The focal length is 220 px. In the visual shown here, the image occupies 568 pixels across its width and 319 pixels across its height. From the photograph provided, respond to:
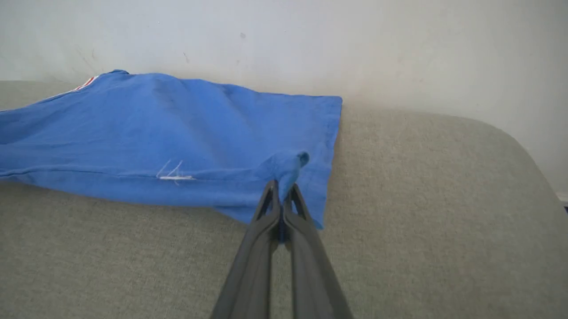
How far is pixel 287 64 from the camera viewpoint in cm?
40.8

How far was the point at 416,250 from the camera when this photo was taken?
7.23 inches

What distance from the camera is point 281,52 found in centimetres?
39.3

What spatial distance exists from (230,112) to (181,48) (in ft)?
0.831

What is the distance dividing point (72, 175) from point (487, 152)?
47.4 centimetres

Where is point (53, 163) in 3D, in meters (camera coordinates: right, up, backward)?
(-0.249, -0.005, -0.227)

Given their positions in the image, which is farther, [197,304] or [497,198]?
[497,198]

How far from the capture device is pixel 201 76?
1.528 ft

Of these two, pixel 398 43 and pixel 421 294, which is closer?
pixel 421 294

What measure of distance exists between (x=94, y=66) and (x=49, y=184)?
0.435 meters

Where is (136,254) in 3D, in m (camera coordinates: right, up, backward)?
(-0.124, -0.081, -0.182)

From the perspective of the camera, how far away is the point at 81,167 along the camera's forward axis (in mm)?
215

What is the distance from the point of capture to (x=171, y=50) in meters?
0.432

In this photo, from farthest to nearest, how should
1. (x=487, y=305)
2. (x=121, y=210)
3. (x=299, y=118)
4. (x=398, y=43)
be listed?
(x=398, y=43)
(x=299, y=118)
(x=121, y=210)
(x=487, y=305)

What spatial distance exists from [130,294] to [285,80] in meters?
0.397

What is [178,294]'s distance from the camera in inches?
6.43

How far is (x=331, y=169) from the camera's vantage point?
9.30 inches

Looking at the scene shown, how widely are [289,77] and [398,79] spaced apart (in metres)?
0.199

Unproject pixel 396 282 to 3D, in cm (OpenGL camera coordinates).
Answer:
(9.0, -9.8, -16.8)

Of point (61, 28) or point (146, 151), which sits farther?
point (61, 28)

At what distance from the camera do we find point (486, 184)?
23.2 cm

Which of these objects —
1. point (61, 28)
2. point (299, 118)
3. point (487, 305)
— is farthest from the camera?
point (61, 28)

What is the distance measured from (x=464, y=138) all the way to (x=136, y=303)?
0.396m
